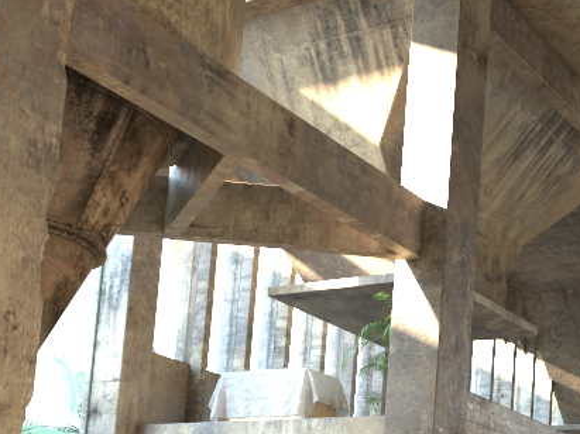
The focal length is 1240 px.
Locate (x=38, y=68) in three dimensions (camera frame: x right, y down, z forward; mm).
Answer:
(-1578, -914, 8062)

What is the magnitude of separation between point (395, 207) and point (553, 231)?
9536mm

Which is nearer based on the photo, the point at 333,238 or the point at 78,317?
the point at 333,238

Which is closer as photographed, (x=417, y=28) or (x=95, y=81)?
(x=95, y=81)

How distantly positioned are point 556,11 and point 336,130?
306 cm

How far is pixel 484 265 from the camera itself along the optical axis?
61.2ft

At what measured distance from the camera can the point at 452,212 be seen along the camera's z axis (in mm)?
13841

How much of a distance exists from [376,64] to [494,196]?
356 centimetres

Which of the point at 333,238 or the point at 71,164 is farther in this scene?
the point at 333,238

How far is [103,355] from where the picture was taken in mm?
16095

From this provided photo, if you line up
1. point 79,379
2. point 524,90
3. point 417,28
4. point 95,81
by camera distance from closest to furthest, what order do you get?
1. point 95,81
2. point 417,28
3. point 524,90
4. point 79,379

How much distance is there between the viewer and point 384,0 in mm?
15848

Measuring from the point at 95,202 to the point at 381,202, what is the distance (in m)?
3.33

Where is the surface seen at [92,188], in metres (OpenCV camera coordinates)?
(-1.74, -0.25, 11.10)

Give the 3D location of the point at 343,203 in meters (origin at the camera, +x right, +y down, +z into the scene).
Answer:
(0.53, -0.12, 12.54)

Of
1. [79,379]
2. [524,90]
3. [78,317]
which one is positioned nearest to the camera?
[524,90]

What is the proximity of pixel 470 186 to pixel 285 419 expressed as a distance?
3.69 m

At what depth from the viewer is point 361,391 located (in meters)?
62.2

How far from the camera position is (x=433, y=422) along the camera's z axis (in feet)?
42.7

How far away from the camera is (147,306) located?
16.4 meters

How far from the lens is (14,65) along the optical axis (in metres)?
7.89

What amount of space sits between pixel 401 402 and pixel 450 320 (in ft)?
3.43

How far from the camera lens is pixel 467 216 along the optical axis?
14143mm
